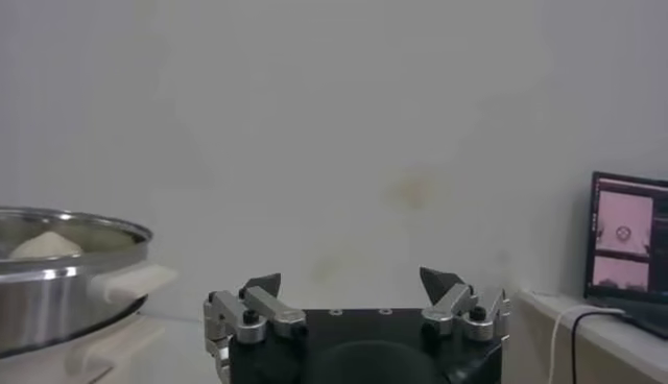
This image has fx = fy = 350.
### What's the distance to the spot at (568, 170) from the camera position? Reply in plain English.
27.3 inches, roughly.

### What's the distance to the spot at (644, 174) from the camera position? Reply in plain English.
27.5 inches, roughly.

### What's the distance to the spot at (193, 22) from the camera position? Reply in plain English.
26.7 inches, roughly.

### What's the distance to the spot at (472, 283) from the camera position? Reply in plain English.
27.3 inches, roughly.

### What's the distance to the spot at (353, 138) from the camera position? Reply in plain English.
26.8 inches, roughly.

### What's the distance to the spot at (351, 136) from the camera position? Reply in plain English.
26.8 inches, roughly.

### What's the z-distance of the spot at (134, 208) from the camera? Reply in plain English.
About 26.8 inches from the camera.

